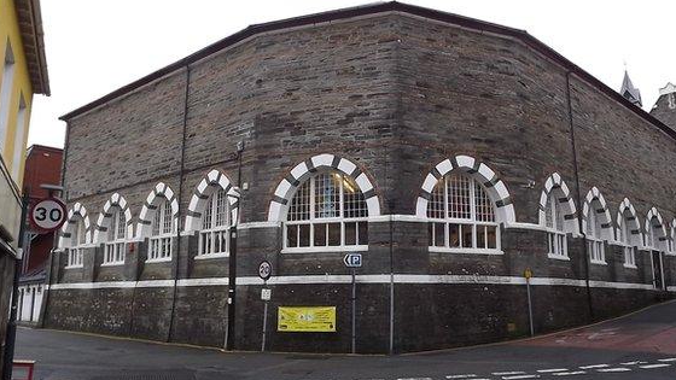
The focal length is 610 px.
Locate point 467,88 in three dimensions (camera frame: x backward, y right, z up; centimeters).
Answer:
(-1941, 418, 327)

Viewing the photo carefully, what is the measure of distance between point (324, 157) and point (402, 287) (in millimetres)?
4565

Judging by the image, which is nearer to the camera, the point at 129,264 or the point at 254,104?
the point at 254,104

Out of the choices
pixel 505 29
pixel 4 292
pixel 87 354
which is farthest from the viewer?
pixel 505 29

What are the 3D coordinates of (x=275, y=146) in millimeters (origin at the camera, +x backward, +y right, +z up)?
(-19107, -1955, 1370)

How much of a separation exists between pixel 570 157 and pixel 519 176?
4.22m

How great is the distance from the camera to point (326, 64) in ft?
63.2

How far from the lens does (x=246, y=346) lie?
18.0 metres

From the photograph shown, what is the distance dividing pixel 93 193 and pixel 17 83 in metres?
16.9

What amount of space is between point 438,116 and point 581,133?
815 centimetres

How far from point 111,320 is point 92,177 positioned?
705cm

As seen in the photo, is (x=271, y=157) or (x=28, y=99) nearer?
(x=28, y=99)

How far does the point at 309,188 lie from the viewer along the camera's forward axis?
18.9 metres

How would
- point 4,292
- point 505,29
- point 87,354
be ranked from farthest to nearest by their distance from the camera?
1. point 505,29
2. point 87,354
3. point 4,292

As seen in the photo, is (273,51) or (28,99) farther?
(273,51)

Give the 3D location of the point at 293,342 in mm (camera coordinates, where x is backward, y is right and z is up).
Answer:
(-17369, -1259, -4353)

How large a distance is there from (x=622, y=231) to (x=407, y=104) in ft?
43.4

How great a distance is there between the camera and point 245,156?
775 inches

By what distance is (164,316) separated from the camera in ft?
70.5

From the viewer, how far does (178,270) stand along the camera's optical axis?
2149cm

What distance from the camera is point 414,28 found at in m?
19.1

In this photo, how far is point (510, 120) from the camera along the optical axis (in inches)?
782

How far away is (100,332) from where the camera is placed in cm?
2445
